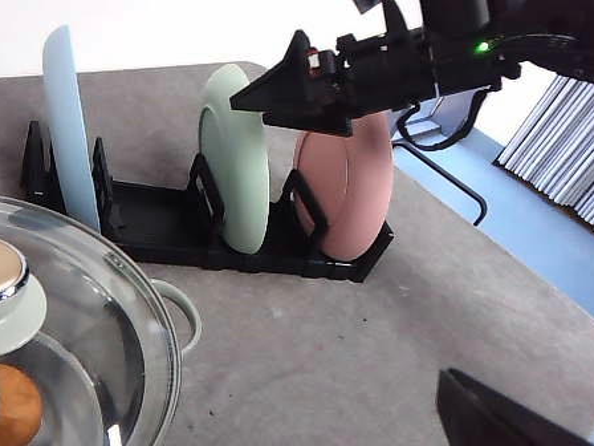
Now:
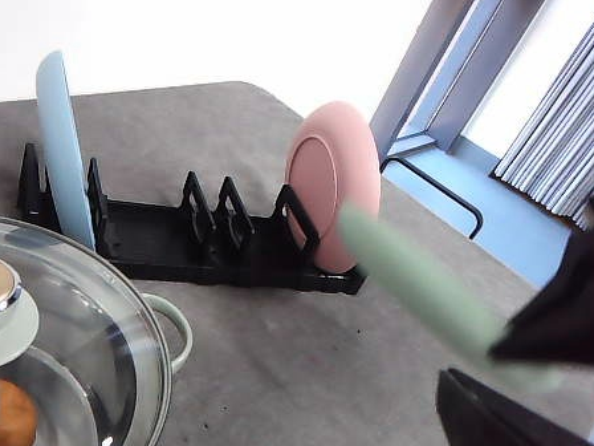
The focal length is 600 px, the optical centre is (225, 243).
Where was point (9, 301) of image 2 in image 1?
[17, 287]
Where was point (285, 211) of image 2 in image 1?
[293, 196]
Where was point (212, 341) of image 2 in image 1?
[219, 328]
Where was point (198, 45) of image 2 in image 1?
[206, 24]
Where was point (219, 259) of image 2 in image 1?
[226, 244]
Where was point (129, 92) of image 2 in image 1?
[135, 70]
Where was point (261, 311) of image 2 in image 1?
[267, 297]
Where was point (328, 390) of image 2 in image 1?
[334, 380]
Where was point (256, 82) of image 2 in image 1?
[263, 63]
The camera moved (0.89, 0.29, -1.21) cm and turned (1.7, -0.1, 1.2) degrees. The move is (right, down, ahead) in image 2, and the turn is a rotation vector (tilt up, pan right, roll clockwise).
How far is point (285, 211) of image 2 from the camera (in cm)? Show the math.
Match in image 1: (293, 196)
Lens distortion: small
Corrected for the turn = (293, 196) rotated by (-1.7, 0.1, -1.2) degrees = (293, 212)
Parallax in x = 293 - 285 = 8 px, too small to triangulate
Depth by eye ~ 76.5 cm
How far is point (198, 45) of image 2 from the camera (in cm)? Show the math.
Match in image 1: (206, 24)
Lens distortion: small
Corrected for the turn = (206, 24) rotated by (-1.7, 0.1, -1.2) degrees = (203, 44)
Parallax in x = 203 - 198 = 5 px, too small to triangulate
Depth by eye ~ 107.0 cm
